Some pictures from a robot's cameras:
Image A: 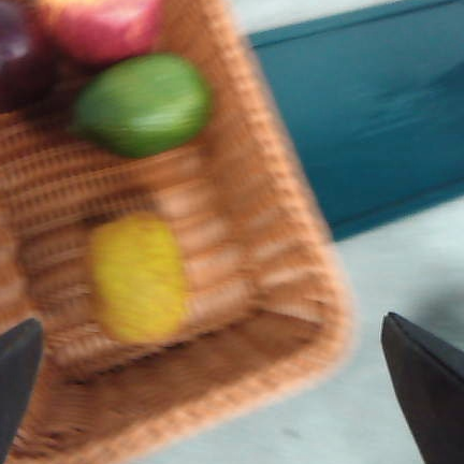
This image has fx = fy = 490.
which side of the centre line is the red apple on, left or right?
left
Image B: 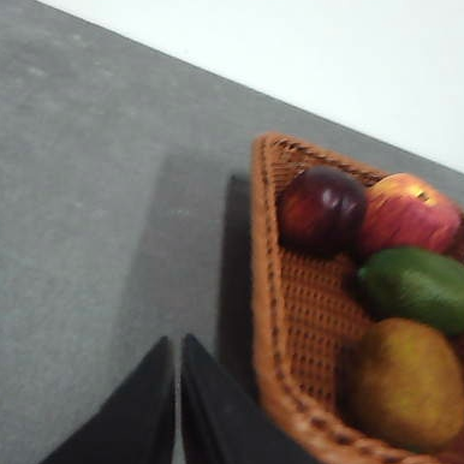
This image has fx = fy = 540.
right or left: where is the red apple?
right
